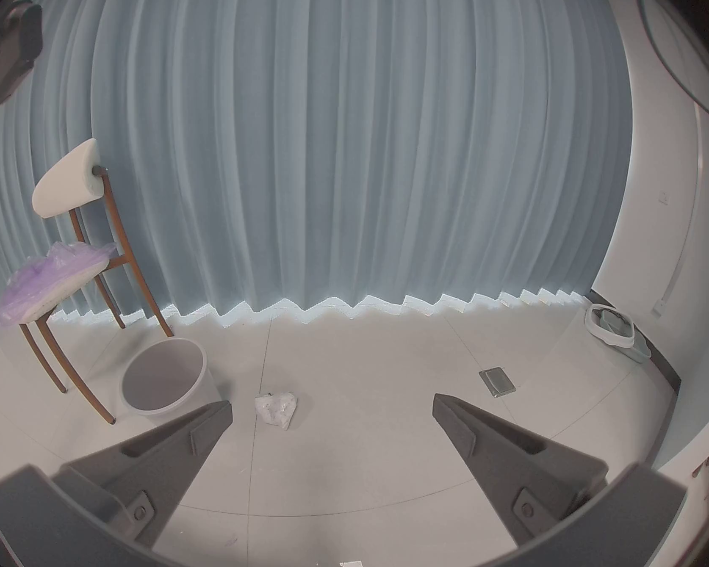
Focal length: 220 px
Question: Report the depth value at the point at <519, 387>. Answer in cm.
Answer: 60.9 cm.

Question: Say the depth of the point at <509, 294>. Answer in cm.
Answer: 106.2 cm.

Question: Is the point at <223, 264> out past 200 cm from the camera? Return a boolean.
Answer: False

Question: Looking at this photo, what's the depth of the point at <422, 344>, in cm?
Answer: 77.9 cm.

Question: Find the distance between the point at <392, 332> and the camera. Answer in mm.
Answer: 826 mm.

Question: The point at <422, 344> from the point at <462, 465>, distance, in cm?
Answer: 42.7 cm.

